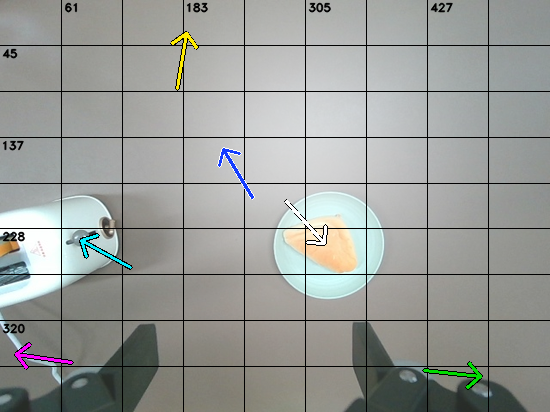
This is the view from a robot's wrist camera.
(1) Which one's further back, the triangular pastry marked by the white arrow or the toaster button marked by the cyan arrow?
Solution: the triangular pastry
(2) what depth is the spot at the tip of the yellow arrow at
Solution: 569 mm
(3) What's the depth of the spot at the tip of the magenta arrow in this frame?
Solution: 643 mm
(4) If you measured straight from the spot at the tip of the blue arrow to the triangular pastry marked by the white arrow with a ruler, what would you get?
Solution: 246 mm
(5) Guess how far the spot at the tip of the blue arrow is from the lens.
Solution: 595 mm
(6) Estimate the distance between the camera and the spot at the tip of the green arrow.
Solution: 659 mm
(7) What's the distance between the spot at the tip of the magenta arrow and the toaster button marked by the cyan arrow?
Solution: 378 mm
